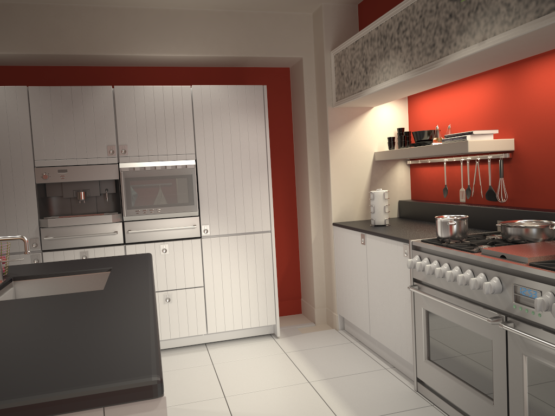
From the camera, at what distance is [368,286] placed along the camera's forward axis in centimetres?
382

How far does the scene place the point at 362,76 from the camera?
382cm

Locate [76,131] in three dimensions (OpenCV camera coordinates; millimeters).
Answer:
(-1593, -582, 3812)

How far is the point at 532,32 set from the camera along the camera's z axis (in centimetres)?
218

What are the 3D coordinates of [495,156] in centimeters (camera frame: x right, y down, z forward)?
(157, -35, 345)

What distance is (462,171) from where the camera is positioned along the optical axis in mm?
3817

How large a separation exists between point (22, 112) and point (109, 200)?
3.10 ft

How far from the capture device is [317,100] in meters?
4.62

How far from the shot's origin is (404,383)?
333 cm

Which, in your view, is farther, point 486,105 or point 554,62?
point 486,105

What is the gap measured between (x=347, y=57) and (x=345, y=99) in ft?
1.14

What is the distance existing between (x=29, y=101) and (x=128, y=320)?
2851 millimetres

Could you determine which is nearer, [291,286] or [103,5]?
[103,5]

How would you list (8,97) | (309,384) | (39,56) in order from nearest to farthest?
(309,384) < (8,97) < (39,56)

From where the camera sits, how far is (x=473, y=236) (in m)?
3.15

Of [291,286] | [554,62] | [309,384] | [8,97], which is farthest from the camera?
[291,286]

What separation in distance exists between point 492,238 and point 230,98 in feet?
7.75

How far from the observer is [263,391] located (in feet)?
10.9

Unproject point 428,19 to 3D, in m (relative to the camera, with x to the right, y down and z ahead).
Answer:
(0.91, -1.13, 2.91)

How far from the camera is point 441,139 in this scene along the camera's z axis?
377cm

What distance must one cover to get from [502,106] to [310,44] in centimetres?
194

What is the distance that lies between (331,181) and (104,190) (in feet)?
6.56

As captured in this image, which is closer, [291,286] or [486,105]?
[486,105]
